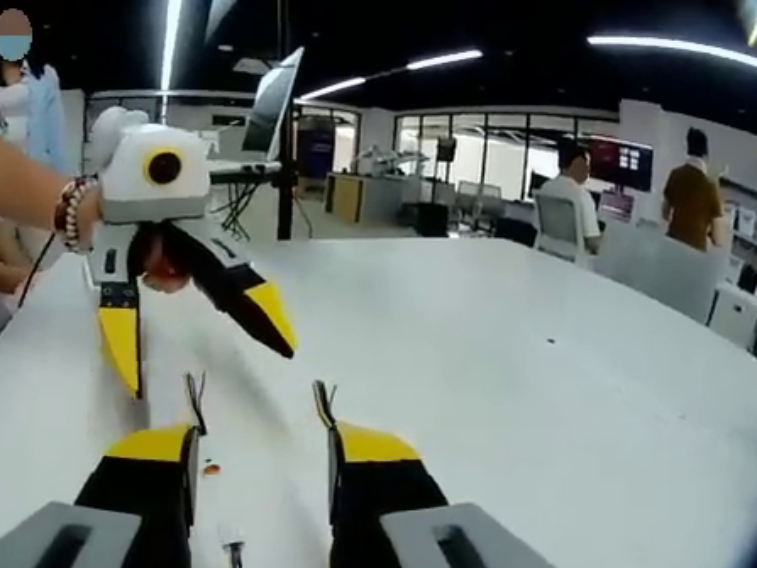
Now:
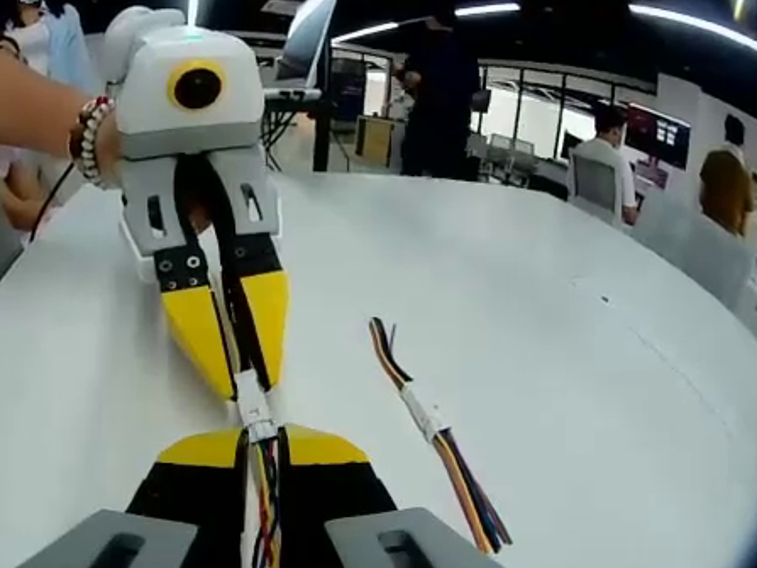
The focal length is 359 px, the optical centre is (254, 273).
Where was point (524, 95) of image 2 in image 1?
[489, 139]
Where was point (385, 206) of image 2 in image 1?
[342, 271]
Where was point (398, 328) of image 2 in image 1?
[339, 387]
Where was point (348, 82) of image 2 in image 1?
[316, 139]
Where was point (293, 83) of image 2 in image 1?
[256, 156]
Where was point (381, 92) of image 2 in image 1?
[350, 148]
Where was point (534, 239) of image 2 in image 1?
[488, 290]
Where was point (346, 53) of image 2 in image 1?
[314, 110]
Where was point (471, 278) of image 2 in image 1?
[417, 337]
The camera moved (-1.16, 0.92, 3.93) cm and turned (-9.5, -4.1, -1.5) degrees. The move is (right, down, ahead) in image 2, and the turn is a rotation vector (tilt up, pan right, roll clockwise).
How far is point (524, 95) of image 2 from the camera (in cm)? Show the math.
In image 1: (489, 139)
Lens distortion: too large to triangulate
Depth by eye ≈ 404.9 cm
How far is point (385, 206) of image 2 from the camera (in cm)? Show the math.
In image 1: (342, 271)
Lens distortion: too large to triangulate
Depth by eye ≈ 47.3 cm
